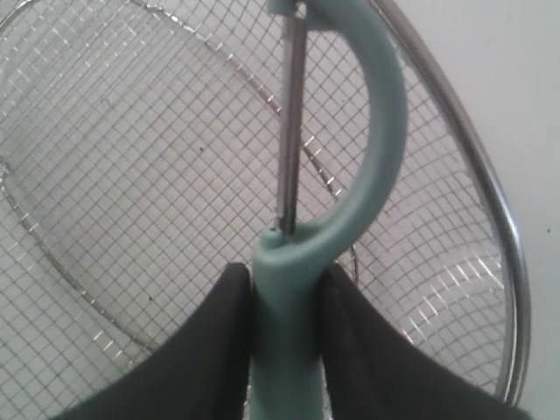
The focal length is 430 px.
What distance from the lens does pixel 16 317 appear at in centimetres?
20.8

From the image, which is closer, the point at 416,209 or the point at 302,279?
the point at 302,279

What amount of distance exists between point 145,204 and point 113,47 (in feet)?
0.236

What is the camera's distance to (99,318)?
0.206 metres

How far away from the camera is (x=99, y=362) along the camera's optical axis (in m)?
0.207

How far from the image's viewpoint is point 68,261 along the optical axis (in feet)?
0.673

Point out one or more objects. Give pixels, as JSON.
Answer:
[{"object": "peeler", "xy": [376, 131]}]

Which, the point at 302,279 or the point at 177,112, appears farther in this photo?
the point at 177,112

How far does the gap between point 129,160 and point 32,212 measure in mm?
52

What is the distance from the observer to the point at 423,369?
6.7 centimetres

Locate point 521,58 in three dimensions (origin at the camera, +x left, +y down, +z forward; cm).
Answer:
(-10.5, -5.7, 18.8)

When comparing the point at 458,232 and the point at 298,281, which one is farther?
the point at 458,232

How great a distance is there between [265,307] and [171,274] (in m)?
0.118

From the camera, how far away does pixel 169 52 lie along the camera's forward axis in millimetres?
194

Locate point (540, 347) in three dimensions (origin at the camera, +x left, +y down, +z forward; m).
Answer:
(-0.119, 0.071, 0.197)

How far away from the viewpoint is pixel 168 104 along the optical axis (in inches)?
7.71

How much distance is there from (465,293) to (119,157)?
0.170 m

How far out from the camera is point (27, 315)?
20.8 centimetres
